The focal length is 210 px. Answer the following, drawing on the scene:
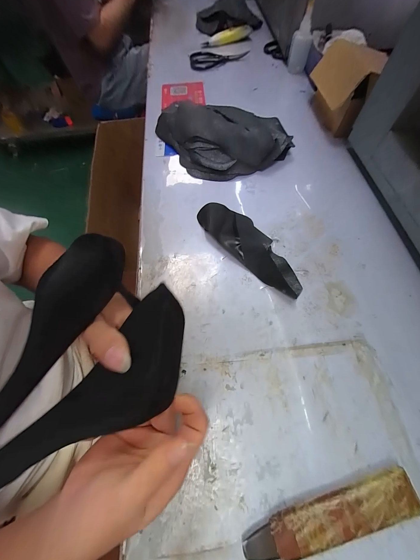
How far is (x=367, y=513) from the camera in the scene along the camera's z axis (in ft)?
0.730

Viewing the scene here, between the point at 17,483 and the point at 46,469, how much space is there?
0.035 m

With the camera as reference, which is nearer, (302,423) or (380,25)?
(302,423)

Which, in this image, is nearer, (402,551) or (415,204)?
(402,551)

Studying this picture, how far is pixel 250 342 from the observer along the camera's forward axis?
1.027ft

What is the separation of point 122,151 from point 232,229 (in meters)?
0.935

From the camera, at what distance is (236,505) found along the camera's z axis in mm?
240

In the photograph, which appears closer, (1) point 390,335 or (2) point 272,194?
(1) point 390,335

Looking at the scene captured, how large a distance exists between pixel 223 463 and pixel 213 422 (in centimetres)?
4.2

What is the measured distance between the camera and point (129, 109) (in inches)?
43.88

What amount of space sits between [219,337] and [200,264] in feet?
0.419

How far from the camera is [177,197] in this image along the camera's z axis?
434mm

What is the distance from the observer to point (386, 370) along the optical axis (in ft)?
0.943

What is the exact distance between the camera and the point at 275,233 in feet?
1.270

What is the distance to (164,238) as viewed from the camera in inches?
15.53

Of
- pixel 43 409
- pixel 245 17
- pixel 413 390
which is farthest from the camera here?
pixel 245 17

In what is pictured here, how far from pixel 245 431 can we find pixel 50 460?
1.054 feet

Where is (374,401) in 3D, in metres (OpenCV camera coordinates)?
(0.212, 0.155, 0.273)

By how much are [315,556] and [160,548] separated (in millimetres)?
160

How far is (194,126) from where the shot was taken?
1.461 ft

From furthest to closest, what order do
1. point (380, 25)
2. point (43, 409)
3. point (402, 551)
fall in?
point (380, 25) > point (402, 551) > point (43, 409)

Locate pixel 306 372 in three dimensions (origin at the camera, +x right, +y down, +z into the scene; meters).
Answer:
(0.134, 0.127, 0.293)

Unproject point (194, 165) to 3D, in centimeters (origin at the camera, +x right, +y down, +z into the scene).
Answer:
(-3.4, -25.2, 45.7)
